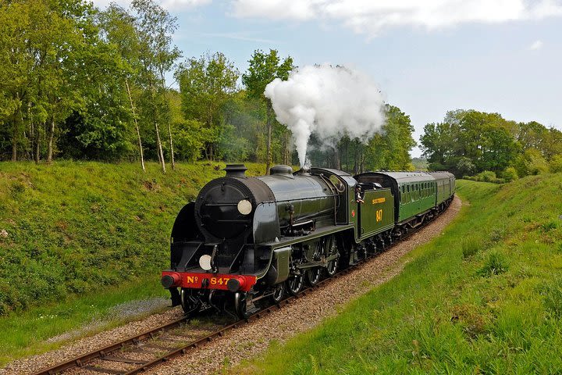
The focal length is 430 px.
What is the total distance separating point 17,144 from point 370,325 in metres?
17.4

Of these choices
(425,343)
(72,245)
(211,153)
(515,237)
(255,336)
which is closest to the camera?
(425,343)

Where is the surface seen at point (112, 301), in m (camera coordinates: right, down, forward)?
(-4.27, 2.87, 10.83)

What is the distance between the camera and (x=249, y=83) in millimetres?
23922

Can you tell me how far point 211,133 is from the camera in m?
32.5

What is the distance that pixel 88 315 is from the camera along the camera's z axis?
375 inches

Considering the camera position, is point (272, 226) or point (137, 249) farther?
point (137, 249)

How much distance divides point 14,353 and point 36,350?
0.33m

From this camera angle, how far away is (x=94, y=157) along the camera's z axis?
2200 cm

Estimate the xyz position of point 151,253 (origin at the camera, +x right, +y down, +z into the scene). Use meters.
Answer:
(-4.63, 2.35, 15.25)

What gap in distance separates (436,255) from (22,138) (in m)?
16.9

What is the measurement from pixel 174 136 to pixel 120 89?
17.8ft

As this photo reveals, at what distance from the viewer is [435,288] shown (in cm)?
845

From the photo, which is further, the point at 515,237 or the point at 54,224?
the point at 54,224

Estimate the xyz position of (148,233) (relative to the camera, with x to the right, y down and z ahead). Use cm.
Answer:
(-523, 180, 1691)

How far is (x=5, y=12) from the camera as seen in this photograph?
14.1 m

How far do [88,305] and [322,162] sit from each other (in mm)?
39757

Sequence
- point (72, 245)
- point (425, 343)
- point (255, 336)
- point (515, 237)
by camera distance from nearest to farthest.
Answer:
point (425, 343) < point (255, 336) < point (515, 237) < point (72, 245)

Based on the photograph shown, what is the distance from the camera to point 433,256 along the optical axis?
13938 millimetres

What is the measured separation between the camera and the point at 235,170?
378 inches

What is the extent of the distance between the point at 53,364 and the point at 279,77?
741 inches

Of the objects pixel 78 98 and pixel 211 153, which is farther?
pixel 211 153

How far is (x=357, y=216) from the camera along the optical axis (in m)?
13.4
